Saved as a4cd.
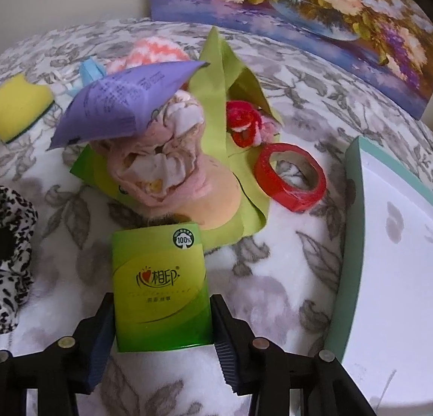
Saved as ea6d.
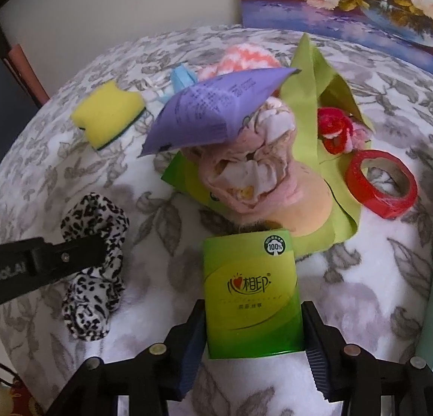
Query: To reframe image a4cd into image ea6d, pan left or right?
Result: Left.
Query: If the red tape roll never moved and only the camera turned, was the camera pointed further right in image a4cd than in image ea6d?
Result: Yes.
